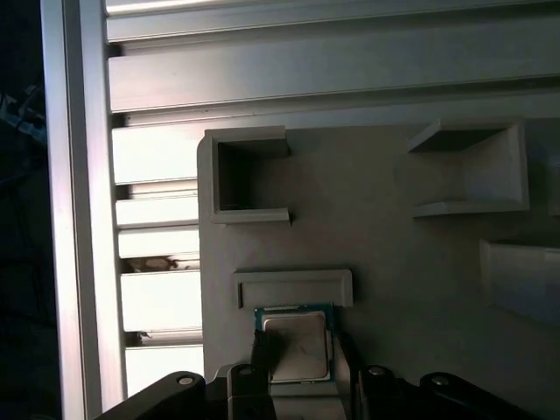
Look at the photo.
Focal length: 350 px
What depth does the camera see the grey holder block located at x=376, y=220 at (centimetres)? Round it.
About 17 centimetres.
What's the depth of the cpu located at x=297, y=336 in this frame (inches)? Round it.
Around 6 inches.
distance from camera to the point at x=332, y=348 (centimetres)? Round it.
I'd estimate 16 centimetres.
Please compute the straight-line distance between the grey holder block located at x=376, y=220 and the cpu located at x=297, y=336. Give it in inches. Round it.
It comes to 3 inches.
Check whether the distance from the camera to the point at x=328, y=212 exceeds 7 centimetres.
Yes
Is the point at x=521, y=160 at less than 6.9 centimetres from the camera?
No
